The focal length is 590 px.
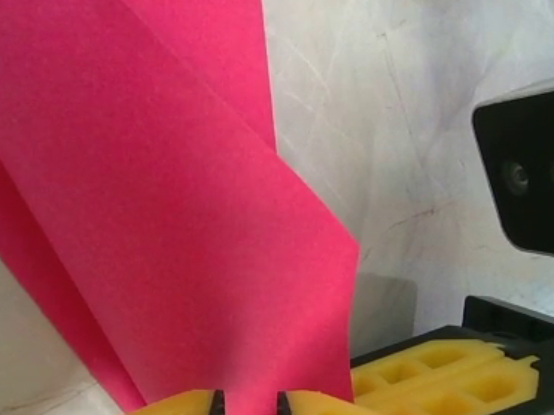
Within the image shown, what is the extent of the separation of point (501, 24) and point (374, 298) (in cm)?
11.1

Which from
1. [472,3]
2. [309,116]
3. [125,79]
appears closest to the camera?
[125,79]

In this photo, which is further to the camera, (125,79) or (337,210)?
(337,210)

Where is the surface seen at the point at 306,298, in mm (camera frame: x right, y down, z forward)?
(6, 18, 120)

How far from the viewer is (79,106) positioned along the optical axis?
0.087m

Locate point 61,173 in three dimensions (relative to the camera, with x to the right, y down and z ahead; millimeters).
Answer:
(-33, -5, 88)

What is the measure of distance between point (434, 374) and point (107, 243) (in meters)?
0.081

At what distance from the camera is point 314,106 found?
5.39 inches

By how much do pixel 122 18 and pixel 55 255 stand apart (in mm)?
39

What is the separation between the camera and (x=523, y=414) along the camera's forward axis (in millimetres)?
110

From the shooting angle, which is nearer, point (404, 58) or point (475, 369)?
point (475, 369)

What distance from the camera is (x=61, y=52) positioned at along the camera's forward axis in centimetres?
8.4

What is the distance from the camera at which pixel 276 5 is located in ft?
0.407

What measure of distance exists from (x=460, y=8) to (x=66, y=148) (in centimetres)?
14.2

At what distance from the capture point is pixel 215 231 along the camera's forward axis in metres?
0.105

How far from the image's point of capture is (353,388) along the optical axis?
140 mm

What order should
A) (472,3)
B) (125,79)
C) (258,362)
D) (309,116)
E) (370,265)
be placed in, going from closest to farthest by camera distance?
(125,79), (258,362), (309,116), (370,265), (472,3)

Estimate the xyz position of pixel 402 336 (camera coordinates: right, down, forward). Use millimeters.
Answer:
(38, 39, 178)

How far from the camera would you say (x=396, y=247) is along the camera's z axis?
0.170 metres

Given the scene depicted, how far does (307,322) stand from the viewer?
0.121 m

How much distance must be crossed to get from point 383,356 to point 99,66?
10.4 cm

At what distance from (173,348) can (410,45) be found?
0.353 ft
